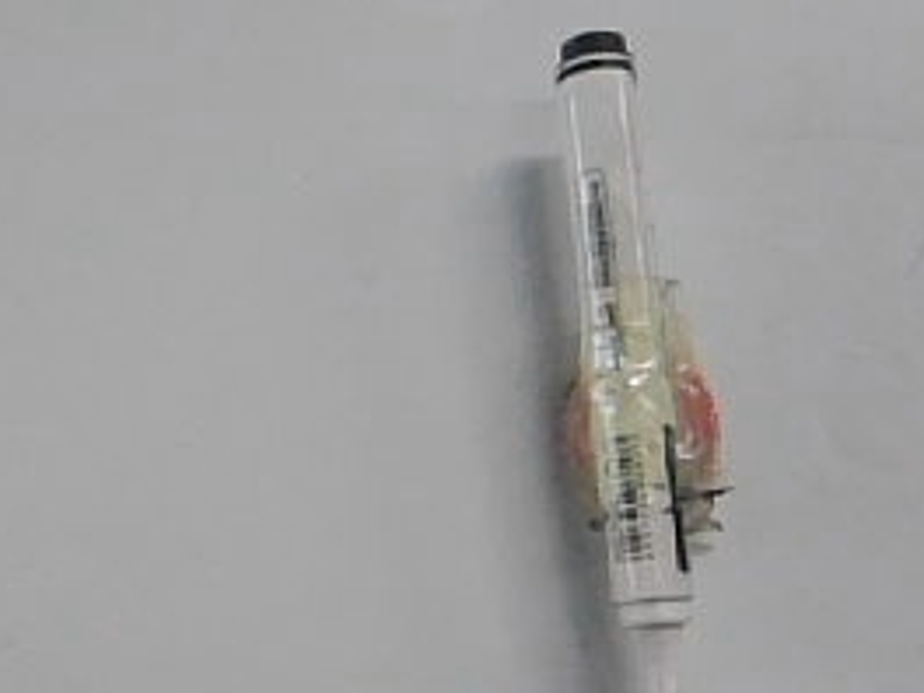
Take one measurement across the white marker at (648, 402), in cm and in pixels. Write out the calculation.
Physical span ≈ 11.6 cm
Opposite edges: (591, 32), (683, 627)
Span in pixels = √((683 − 591)² + (627 − 32)²) = 602 px
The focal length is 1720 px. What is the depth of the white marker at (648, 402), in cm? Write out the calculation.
Distance from the camera = focal length × physical span / span in pixels = 1720 × 11.6 / 602 = 33.1 cm
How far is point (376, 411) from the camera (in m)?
0.345
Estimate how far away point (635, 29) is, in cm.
36.6
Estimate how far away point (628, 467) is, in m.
0.320
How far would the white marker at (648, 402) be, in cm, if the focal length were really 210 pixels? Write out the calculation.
Distance from the camera = focal length × physical span / span in pixels = 210 × 11.6 / 602 = 4.0 cm
